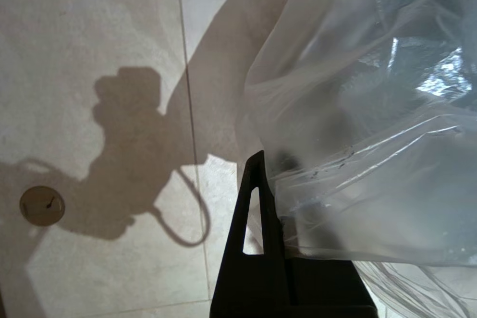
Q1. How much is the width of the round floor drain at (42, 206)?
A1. The round floor drain at (42, 206): about 6.1 centimeters.

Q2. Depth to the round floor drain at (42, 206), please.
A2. I'd say 44.5 centimeters.

